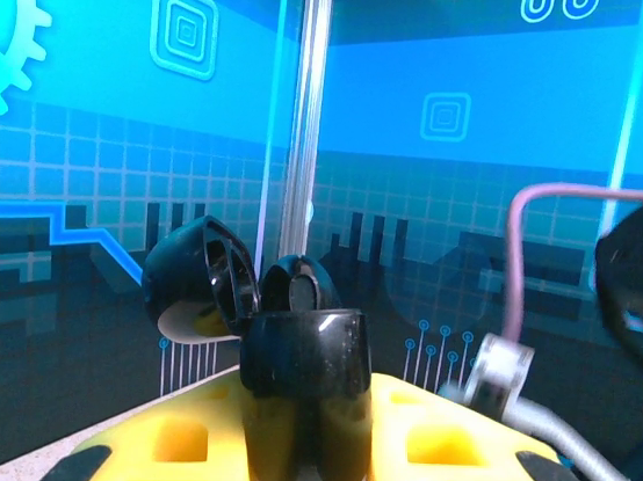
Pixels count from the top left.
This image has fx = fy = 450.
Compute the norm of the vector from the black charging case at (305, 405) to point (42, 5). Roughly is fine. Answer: They're about 22 inches apart.
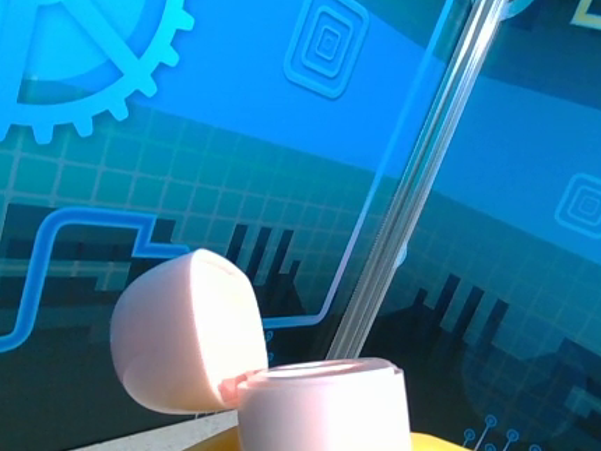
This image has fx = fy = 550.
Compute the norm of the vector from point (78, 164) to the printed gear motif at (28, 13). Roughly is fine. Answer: They're about 5 inches apart.
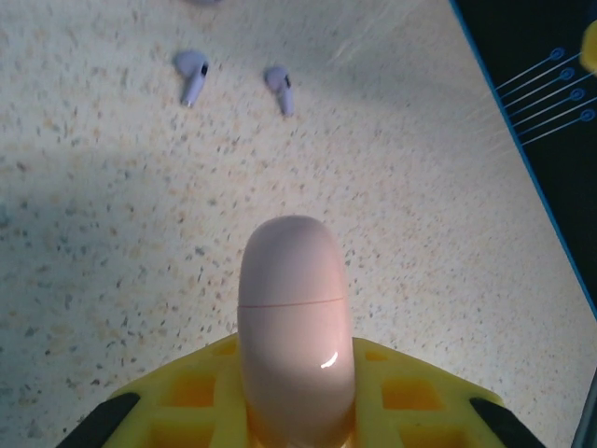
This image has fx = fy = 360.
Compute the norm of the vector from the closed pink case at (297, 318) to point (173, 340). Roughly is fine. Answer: They're about 4 inches apart.
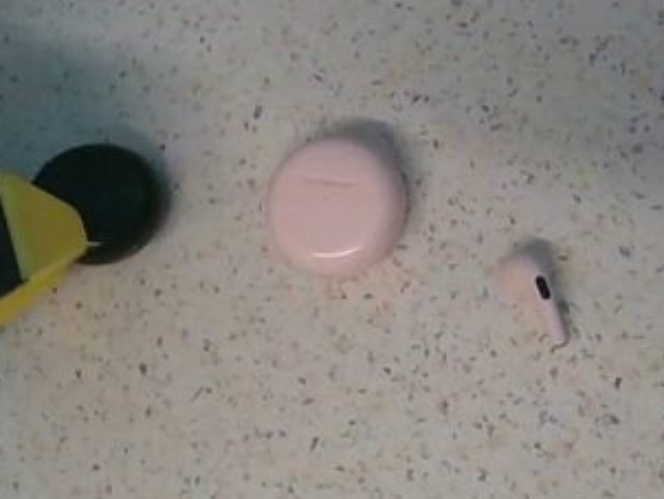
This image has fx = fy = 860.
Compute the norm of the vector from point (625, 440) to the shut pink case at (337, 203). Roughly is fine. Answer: They're about 5 inches apart.
